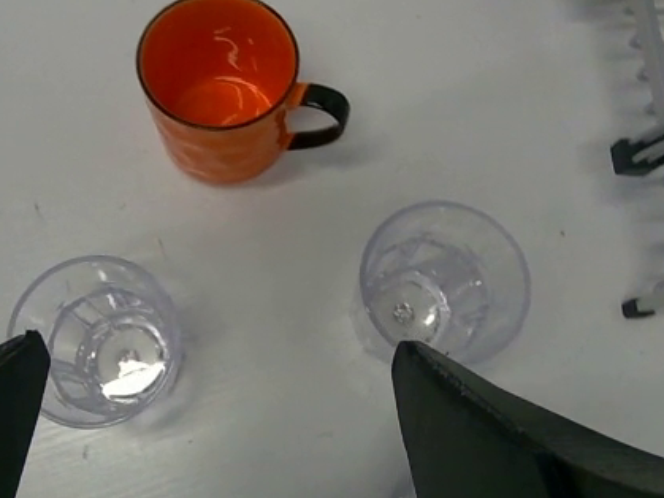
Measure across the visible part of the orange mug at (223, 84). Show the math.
Physical size: about 8.8 cm
Opposite edges: (153, 116), (298, 51)
Apparent size = sqrt((298 - 153)^2 + (116 - 51)^2) = 159 px
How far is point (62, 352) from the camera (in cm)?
35.4
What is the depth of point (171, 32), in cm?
35.6
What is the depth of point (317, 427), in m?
0.372
